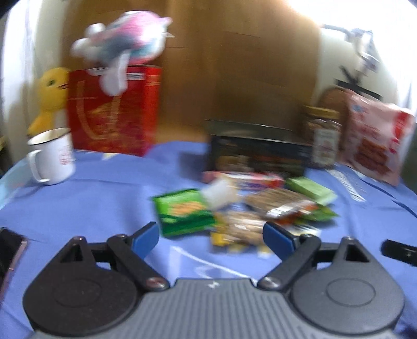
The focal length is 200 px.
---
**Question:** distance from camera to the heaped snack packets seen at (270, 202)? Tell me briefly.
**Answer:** Somewhere near 246 millimetres.

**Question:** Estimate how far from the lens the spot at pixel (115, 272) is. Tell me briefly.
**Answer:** Maybe 60 millimetres.

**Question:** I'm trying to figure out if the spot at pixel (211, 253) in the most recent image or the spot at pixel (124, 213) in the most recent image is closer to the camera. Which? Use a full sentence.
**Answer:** The spot at pixel (211, 253) in the most recent image is nearer.

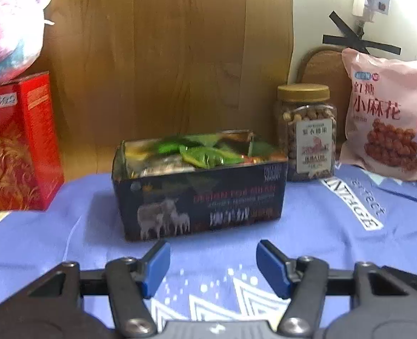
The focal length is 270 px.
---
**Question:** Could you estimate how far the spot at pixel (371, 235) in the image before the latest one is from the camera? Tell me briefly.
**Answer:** 223 millimetres, roughly.

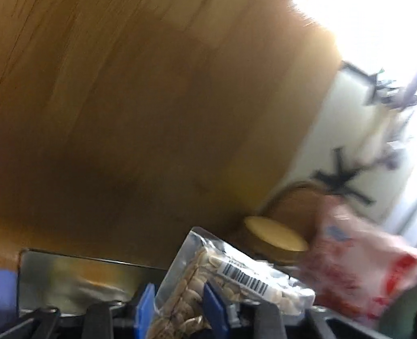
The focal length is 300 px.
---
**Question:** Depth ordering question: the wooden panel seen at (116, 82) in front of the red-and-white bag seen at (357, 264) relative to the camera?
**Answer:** yes

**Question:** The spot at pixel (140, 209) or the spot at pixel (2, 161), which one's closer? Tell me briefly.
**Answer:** It's the spot at pixel (2, 161).

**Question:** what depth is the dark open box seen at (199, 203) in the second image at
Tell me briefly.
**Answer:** 290 millimetres from the camera.

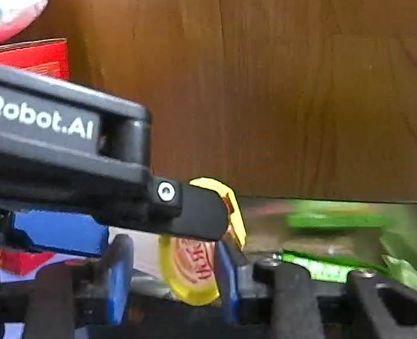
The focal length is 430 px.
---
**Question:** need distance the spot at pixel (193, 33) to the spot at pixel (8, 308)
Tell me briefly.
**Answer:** About 288 millimetres.

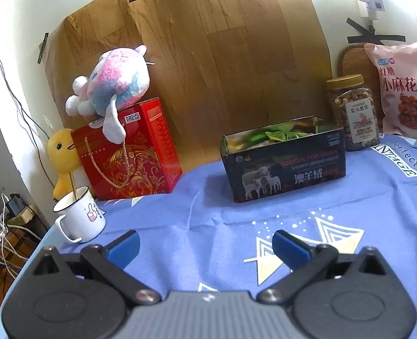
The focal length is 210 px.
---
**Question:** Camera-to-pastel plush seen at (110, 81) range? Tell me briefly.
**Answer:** Its depth is about 332 millimetres.

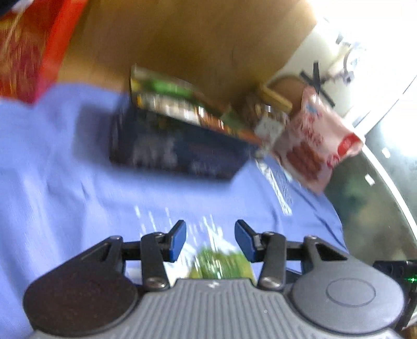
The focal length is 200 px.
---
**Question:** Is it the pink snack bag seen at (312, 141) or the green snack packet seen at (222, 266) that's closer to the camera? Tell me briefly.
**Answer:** It's the green snack packet.

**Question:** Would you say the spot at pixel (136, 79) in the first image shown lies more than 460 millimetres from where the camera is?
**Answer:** no

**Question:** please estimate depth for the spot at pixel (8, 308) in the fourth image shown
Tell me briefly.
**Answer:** Approximately 83 millimetres.

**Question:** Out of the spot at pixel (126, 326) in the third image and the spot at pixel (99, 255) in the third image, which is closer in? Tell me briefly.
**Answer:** the spot at pixel (126, 326) in the third image

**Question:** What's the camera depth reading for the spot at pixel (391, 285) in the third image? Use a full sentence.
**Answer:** The camera is 399 millimetres from the spot at pixel (391, 285) in the third image.

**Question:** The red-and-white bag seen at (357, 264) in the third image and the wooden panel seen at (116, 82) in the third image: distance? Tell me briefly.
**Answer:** I get 411 millimetres.

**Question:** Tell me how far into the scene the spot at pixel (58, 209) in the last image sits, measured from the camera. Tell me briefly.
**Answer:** That's 127 millimetres.

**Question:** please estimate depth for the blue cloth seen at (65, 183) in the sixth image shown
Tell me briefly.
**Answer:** It's 145 millimetres away.

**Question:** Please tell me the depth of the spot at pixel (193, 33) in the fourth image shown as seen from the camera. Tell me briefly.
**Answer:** 333 millimetres from the camera.

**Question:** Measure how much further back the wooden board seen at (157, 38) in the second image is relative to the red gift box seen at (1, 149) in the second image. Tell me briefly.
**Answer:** Roughly 81 millimetres farther from the camera.

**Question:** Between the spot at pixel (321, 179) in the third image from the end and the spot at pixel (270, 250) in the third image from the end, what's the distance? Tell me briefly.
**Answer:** Best guess: 84 millimetres.

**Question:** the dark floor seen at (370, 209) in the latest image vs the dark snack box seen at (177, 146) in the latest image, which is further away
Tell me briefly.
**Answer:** The dark floor, I'd say.

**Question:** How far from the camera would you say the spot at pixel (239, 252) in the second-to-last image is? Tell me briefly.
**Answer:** Somewhere near 234 millimetres.

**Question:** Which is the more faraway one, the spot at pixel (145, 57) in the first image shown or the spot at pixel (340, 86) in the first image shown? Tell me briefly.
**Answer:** the spot at pixel (340, 86) in the first image shown

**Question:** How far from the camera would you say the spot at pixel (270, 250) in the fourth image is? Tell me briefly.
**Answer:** Somewhere near 279 millimetres.

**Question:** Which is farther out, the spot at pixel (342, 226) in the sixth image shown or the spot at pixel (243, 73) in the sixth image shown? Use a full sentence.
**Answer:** That's the spot at pixel (342, 226) in the sixth image shown.

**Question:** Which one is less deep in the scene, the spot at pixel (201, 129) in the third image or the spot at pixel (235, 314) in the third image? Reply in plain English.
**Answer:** The spot at pixel (235, 314) in the third image, by the look of it.

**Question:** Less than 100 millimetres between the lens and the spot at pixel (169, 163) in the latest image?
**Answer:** no

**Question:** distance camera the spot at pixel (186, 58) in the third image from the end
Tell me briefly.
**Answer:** It's 343 millimetres away.

